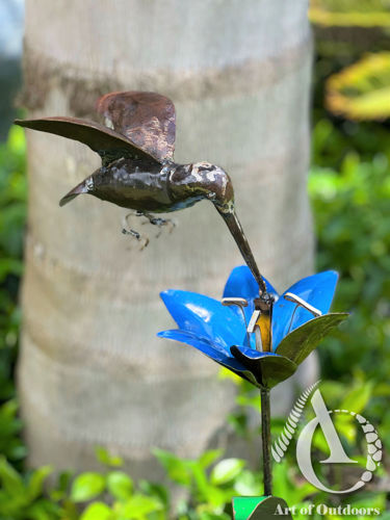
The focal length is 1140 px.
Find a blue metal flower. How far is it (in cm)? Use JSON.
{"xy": [235, 327], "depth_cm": 80.2}
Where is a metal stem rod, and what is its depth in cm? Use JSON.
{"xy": [266, 441], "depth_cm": 76.9}
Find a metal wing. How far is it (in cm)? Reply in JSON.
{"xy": [91, 137], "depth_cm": 71.8}
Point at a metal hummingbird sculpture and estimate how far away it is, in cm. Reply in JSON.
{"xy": [247, 297], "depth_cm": 81.0}
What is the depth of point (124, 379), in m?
1.190
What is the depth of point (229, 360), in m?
0.745
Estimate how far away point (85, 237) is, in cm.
113.2
